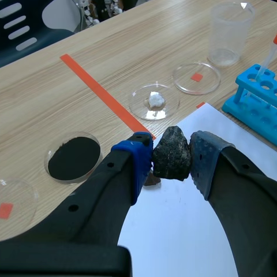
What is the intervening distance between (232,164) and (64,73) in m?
0.46

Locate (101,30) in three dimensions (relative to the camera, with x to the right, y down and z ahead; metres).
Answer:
(-0.091, -0.270, 0.574)

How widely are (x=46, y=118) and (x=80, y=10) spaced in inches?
41.71

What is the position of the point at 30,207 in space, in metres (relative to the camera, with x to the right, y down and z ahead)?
(-0.150, 0.096, 0.319)

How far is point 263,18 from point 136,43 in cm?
32.2

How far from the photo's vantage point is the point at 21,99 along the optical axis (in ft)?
1.48

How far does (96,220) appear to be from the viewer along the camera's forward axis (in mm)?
78

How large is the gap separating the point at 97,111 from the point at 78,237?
1.181ft

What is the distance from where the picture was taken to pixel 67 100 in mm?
437

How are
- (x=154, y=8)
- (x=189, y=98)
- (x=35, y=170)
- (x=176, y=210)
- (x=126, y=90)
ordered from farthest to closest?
(x=154, y=8), (x=126, y=90), (x=189, y=98), (x=35, y=170), (x=176, y=210)

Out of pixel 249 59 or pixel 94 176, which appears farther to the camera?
pixel 249 59

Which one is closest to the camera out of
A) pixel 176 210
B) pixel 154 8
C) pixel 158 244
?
pixel 158 244

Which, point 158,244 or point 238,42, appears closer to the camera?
point 158,244

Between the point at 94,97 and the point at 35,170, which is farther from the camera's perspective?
the point at 94,97

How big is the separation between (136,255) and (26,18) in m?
1.15

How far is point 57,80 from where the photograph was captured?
47.4 centimetres

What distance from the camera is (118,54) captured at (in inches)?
19.96

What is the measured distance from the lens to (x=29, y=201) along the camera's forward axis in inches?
12.78

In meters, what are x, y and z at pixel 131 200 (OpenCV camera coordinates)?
(-0.003, 0.033, 0.122)

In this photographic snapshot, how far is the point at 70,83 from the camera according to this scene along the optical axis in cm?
46.4

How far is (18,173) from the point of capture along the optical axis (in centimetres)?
35.3

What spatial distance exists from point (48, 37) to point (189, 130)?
106.7 cm

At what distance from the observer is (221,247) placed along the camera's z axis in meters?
0.26
